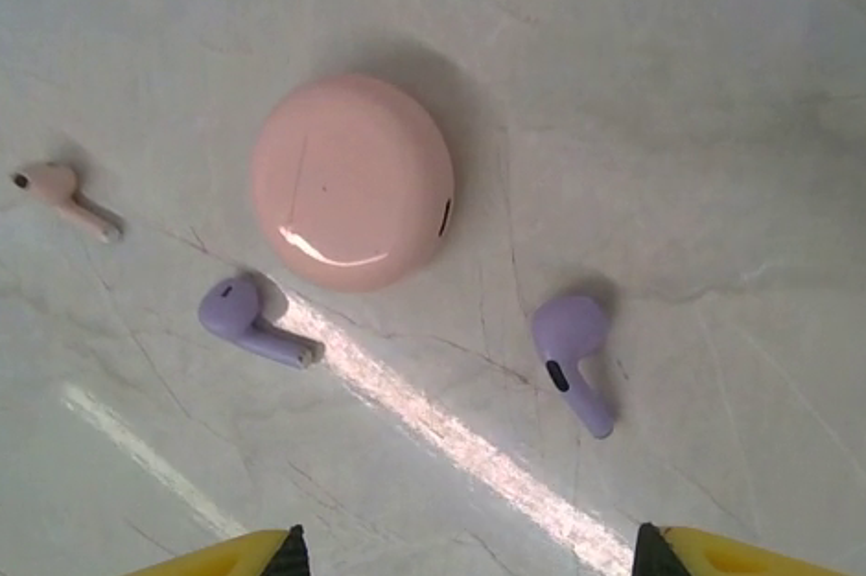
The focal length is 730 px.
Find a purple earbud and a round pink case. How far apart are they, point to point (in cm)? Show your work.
Purple earbud: pixel (570, 324), depth ≈ 15.6 cm
Round pink case: pixel (352, 172), depth ≈ 15.6 cm
Gap in the image plane ≈ 5.7 cm
Depth gap = 15.6 - 15.6 = 0.0 cm
Distance = √(gap in the image plane² + depth gap²) = √(5.7² + 0.0²) = 5.7 cm
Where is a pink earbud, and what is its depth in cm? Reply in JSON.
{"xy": [50, 183], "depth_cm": 20.4}
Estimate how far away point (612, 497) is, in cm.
16.8
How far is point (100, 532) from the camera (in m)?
0.237
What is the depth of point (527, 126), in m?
0.160
